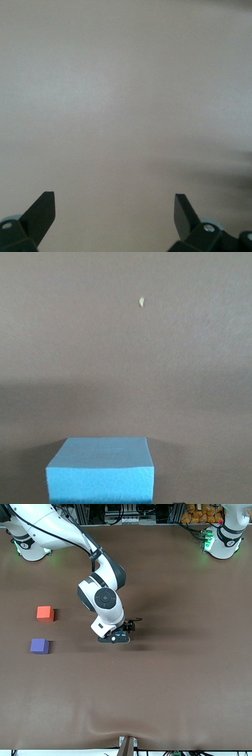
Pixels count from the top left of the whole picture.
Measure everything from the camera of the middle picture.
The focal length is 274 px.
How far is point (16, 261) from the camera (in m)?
0.20
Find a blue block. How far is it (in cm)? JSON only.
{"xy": [100, 479], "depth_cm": 14.1}
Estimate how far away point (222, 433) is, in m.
0.21
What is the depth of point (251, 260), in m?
0.19
